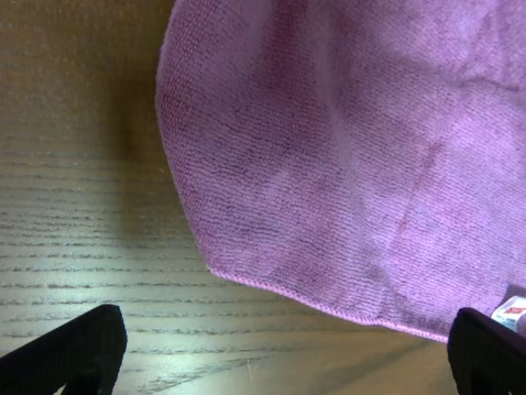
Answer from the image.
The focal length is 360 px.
If the purple cloth near (396,132) were shoved to the right across the picture, would it head toward the edge or the middle? Answer: The edge.
Swinging the camera right or left: which one points it more at the small white label near (516,307)? Answer: Right.
If you cut the photo in half but wanted to keep the small white label near (516,307), which half would you throw away, left or right? Answer: Left.
